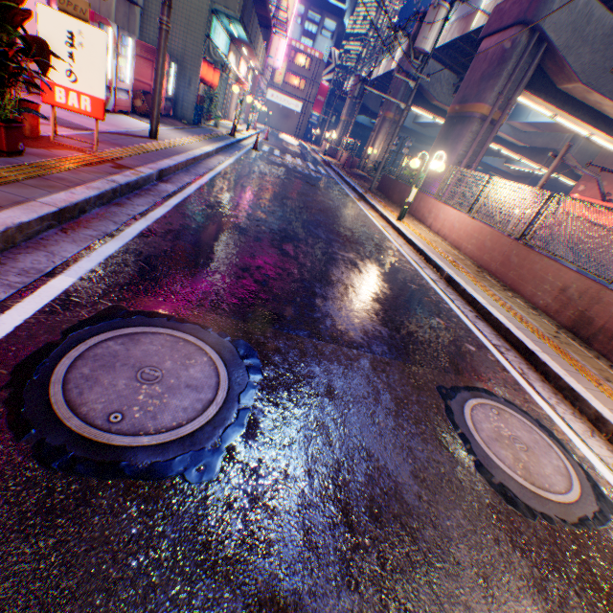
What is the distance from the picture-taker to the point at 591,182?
83.2ft

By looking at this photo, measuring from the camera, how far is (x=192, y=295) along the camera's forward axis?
119 inches

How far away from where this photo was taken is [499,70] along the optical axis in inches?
509

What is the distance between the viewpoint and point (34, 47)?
3.95 meters

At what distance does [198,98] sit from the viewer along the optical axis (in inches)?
538

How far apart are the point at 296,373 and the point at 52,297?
6.53 ft

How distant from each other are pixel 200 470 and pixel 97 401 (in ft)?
2.43

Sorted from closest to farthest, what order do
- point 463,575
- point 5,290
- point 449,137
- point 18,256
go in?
point 463,575, point 5,290, point 18,256, point 449,137

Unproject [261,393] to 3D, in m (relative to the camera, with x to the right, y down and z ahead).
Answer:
(-0.33, 0.65, 2.29)

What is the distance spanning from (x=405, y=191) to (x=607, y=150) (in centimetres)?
2327

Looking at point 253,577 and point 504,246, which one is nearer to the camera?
point 253,577

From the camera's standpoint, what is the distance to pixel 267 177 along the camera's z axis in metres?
10.3

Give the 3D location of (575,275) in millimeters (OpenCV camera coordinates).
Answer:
(5372, -622, 6129)

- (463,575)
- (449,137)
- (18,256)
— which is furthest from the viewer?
(449,137)

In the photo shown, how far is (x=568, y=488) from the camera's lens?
8.49 feet

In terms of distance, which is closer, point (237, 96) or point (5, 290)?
point (5, 290)

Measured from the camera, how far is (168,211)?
4.67 m

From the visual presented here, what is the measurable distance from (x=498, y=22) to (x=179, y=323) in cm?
1940

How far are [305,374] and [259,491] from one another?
1.06 metres

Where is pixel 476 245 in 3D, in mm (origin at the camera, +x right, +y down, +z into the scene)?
(5001, -1789, 9016)

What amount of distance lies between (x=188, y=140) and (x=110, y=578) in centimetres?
1099

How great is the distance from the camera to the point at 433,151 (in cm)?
1642

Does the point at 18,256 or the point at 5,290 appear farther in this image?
the point at 18,256
